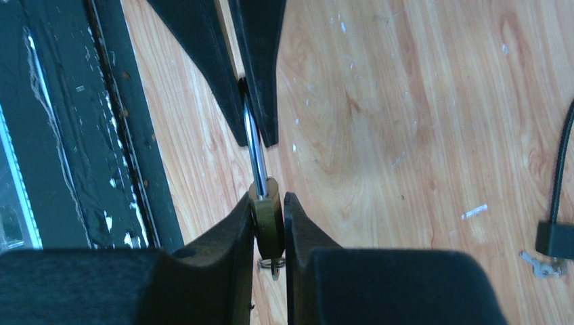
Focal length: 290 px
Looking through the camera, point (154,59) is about 297 millimetres away.
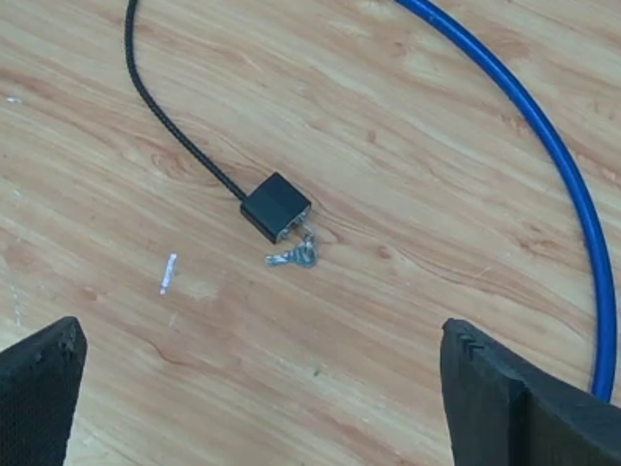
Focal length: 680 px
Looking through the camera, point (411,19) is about 506 millimetres away.
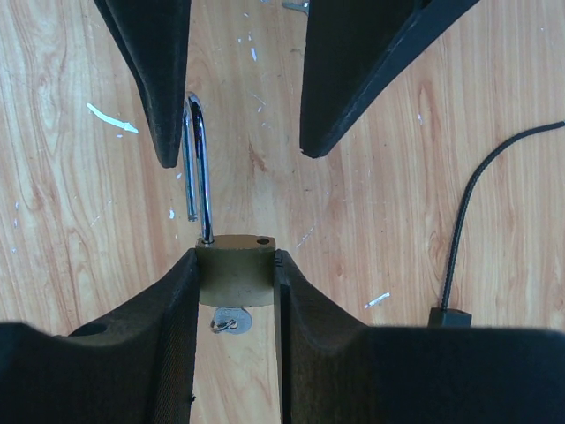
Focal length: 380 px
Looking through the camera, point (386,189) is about 321 millimetres away.
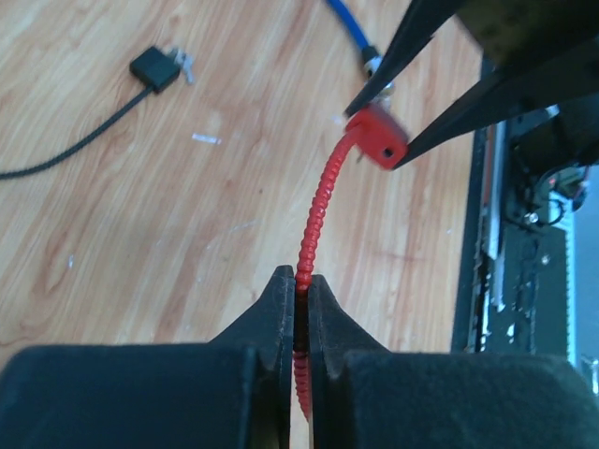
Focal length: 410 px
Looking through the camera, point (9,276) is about 294 millimetres away.
